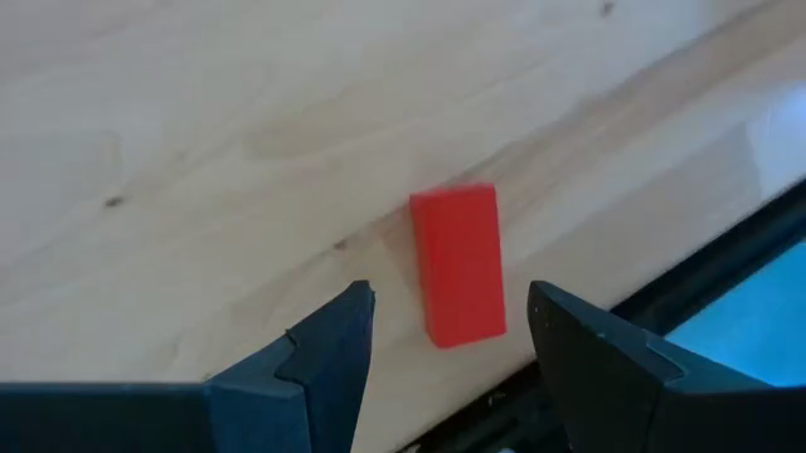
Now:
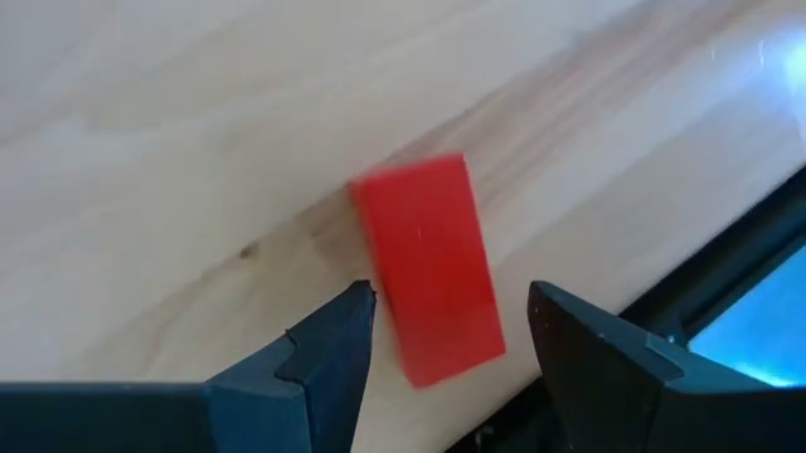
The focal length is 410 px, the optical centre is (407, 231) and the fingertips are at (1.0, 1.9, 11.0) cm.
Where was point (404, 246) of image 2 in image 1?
[447, 248]
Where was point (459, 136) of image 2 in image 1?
[493, 169]
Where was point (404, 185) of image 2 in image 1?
[452, 206]
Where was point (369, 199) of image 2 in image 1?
[423, 213]
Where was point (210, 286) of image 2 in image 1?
[312, 267]
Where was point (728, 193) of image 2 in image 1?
[702, 220]
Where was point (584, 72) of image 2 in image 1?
[588, 126]
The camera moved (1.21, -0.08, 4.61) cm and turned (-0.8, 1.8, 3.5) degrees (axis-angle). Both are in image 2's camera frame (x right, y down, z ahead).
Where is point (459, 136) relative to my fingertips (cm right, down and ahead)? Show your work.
Match in image 1: (493, 169)
Lens distortion: small
Corrected for the turn = (493, 169) rotated by (0.8, -1.8, -3.5) degrees = (476, 159)
Disparity in y = 159 - 136 = 23 px
Pixels from centre = 159 - 231 = -72 px
Depth = (focal length × move down - pixels from centre × move ahead) / disparity = (410 × (-0.08) - (-72) × 4.61) / 23 = (-32.8 - (-331.92)) / 23 = 299.12 / 23 = 13.0 cm
Right of the camera = (x - centre x) × depth / focal length = (459 - 407) × 13.0 / 410 = 1.6 cm
Down from the camera = (y - centre y) × depth / focal length = (136 - 231) × 13.0 / 410 = -3.0 cm
Offset = (right, down, depth) - fingertips = (1.6, -3.0, 13.0) - (1.0, 1.9, 11.0) = (0.6, -4.9, 2.0) cm
If I closed now, would that point be between the fingertips? no
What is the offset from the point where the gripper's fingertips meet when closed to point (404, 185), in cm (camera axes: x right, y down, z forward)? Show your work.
Match in image 1: (452, 206)
Lens distortion: small
Corrected for the turn = (452, 206) rotated by (0.8, -1.8, -3.5) degrees = (437, 198)
Disparity in x = 437 - 404 = 33 px
Pixels from centre = 437 - 407 = 30 px
Depth = (focal length × move right - pixels from centre × move ahead) / disparity = (410 × 1.21 - 30 × 4.61) / 33 = (496.1 - 138.3) / 33 = 357.8 / 33 = 10.8 cm
Right of the camera = (x - centre x) × depth / focal length = (404 - 407) × 10.8 / 410 = -0.1 cm
Down from the camera = (y - centre y) × depth / focal length = (185 - 231) × 10.8 / 410 = -1.2 cm
Offset = (right, down, depth) - fingertips = (-0.1, -1.2, 10.8) - (1.0, 1.9, 11.0) = (-1.1, -3.1, -0.2) cm
If I closed now, would that point be between the fingertips? no
